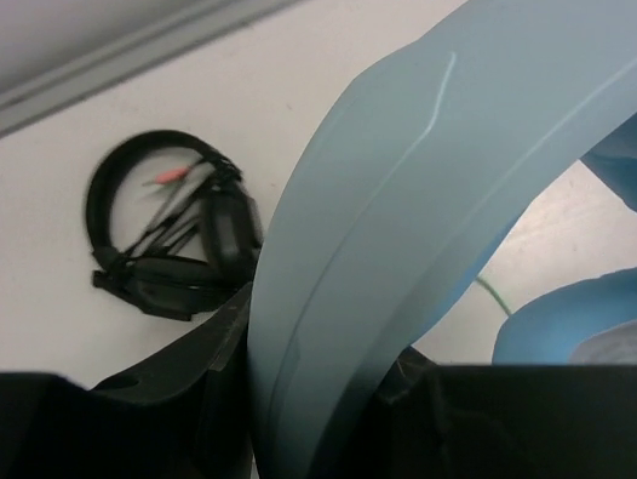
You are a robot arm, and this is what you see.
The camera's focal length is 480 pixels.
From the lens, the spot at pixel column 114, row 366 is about 47.1 cm away.
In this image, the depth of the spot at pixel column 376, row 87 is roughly 8.3 cm.
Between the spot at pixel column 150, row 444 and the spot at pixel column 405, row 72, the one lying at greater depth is the spot at pixel column 405, row 72.
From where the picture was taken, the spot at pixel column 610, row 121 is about 6.1 cm away.
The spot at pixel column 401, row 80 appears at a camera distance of 7.9 cm.
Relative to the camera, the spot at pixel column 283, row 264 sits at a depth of 8.7 cm.
